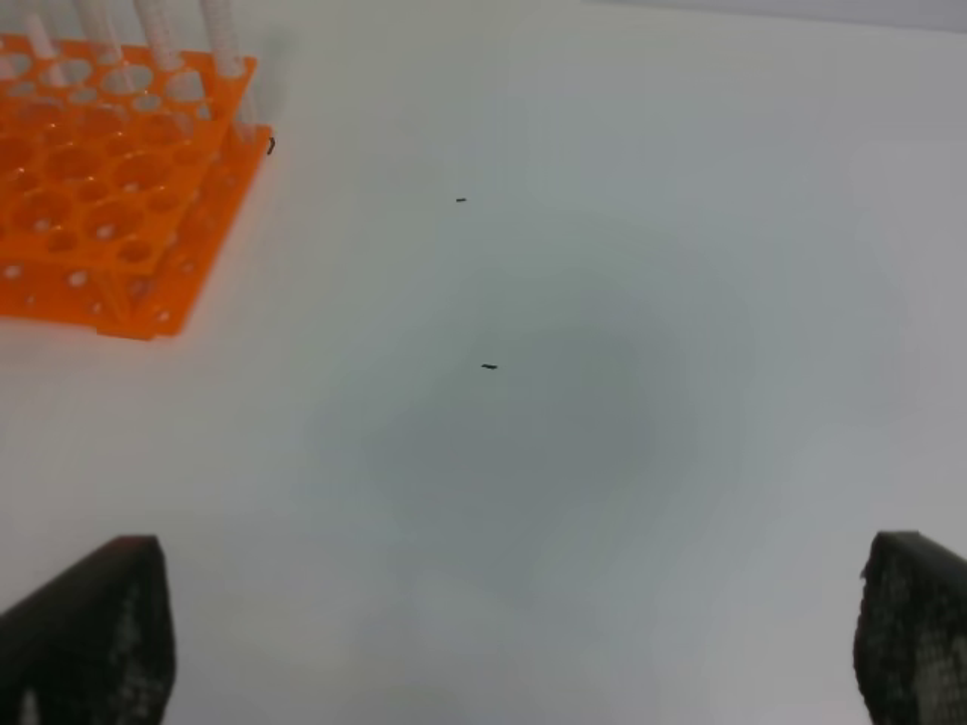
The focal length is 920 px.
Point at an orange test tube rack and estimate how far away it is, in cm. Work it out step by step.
Location: (126, 185)
Opposite edges: (112, 334), (138, 47)
Size in the image = sqrt((138 - 112)^2 + (334 - 47)^2) = 288 px
Real size ≈ 16.0 cm
Depth = focal length * real size / size in the image = 920 * 16.0 / 288 = 51.1 cm
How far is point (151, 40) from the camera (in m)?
0.491
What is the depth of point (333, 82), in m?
0.627
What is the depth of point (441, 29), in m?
0.668
